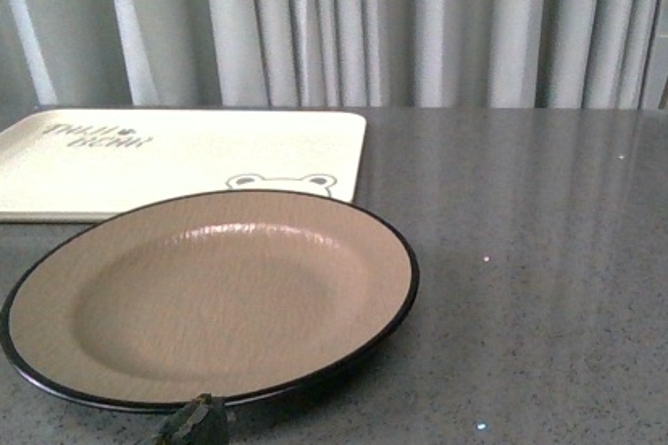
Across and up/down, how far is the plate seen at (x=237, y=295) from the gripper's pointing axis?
Left 0.126 metres, down 0.147 metres.
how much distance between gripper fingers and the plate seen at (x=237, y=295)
About 0.330 metres.
